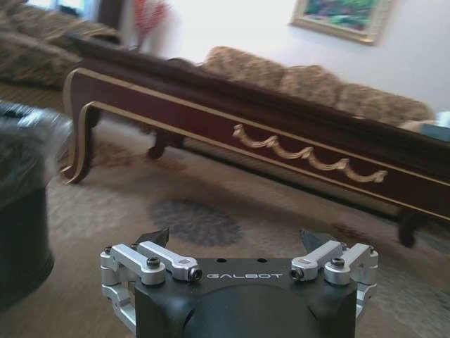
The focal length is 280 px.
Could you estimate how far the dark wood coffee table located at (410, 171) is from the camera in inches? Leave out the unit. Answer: 29.8
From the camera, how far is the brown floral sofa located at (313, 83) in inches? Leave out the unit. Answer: 96.6
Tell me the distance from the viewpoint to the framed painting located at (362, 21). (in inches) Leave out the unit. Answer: 99.7
